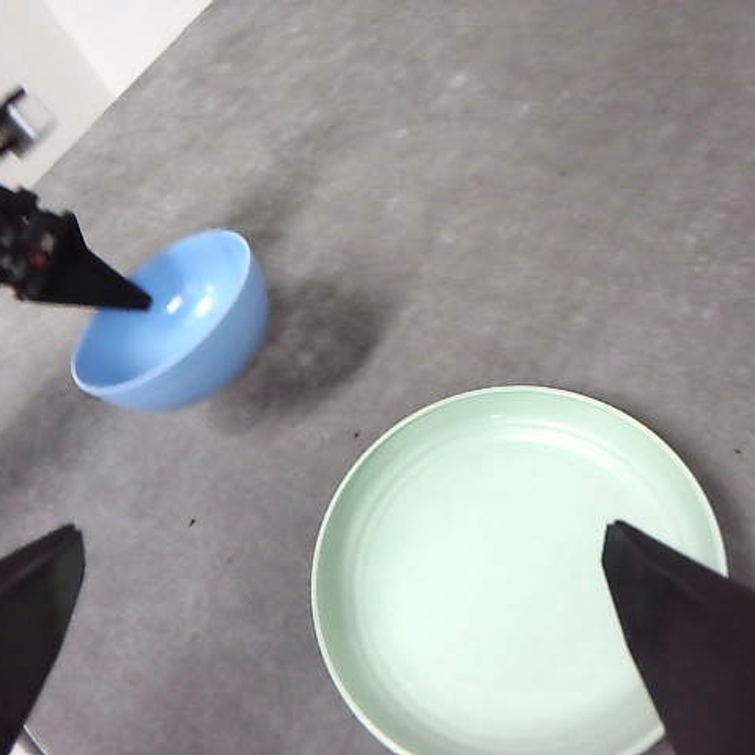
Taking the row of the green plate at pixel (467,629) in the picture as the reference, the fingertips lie above it.
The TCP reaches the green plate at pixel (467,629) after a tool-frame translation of 62 millimeters to the right, 175 millimeters down and 181 millimeters forward.
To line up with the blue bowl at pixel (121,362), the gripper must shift left.
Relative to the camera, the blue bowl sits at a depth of 490 millimeters.
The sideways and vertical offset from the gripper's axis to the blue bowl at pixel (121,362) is 153 millimeters to the left and 97 millimeters down.
